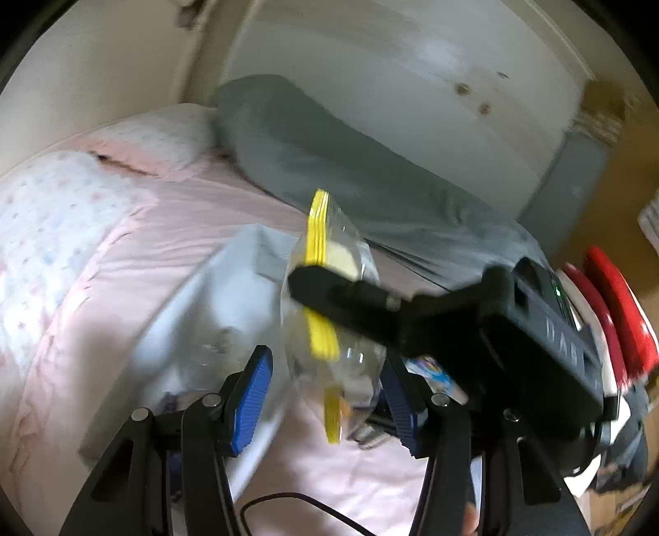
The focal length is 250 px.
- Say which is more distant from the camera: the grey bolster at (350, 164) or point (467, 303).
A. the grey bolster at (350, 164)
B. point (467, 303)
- A
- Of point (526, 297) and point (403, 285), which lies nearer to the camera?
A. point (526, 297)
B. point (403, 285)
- A
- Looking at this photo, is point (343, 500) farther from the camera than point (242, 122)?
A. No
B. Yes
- A
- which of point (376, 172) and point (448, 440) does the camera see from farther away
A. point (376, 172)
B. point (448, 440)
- A
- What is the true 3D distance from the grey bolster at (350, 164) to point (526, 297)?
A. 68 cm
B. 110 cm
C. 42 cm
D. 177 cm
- A
